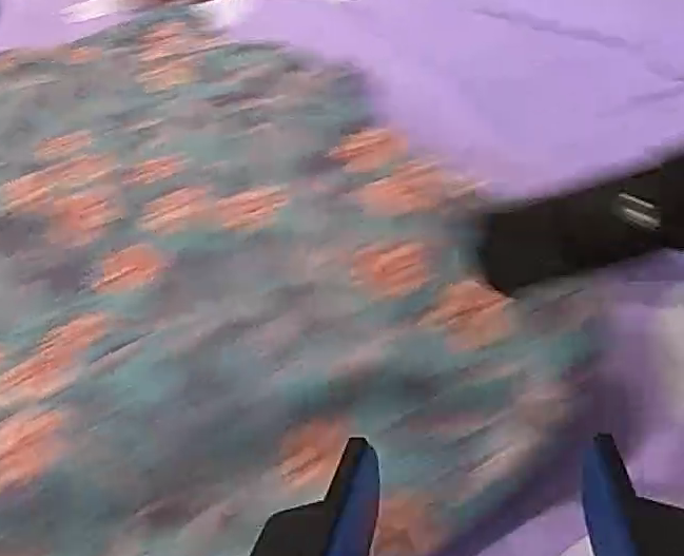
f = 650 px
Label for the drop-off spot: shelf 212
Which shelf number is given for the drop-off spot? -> Shelf 212
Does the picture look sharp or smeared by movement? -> Smeared by movement
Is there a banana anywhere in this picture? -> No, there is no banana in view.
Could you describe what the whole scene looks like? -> A teal and grey patterned surface with orange patches fills much of the view, with a light purple surface around it. A dark, bar-like object comes in from the right, and two black and blue gripper fingers show at the bottom. The picture is quite blurred.
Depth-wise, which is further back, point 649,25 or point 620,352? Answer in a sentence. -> It's point 649,25.
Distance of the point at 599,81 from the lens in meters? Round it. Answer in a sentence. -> It's about 0.27 metres away.
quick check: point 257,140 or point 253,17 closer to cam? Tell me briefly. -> Point 257,140, I think.
